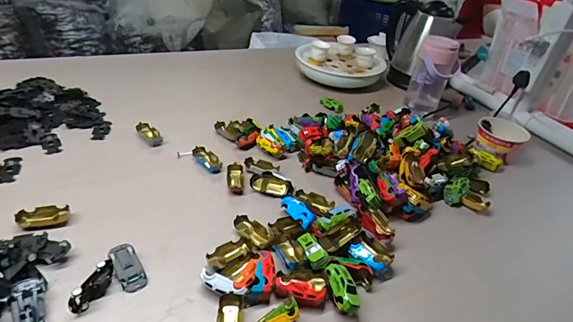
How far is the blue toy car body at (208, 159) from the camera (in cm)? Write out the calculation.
Opposite edges: (193, 148), (220, 171)
True size ≈ 6.4 cm
Size in pixels = √((220 - 193)² + (171 - 148)²) = 35 px
Focal length ≈ 370 px
Depth = focal length · true size / size in pixels = 370 · 6.4 / 35 = 67.7 cm
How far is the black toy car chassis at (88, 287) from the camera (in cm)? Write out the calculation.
Opposite edges: (113, 263), (69, 310)
True size ≈ 7.5 cm
Size in pixels = √((113 - 69)² + (310 - 263)²) = 64 px
Depth = focal length · true size / size in pixels = 370 · 7.5 / 64 = 43.4 cm
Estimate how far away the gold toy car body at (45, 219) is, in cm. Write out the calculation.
Opposite edges: (14, 220), (70, 213)
True size ≈ 7.9 cm
Size in pixels = √((70 - 14)² + (220 - 213)²) = 56 px
Depth = focal length · true size / size in pixels = 370 · 7.9 / 56 = 52.2 cm
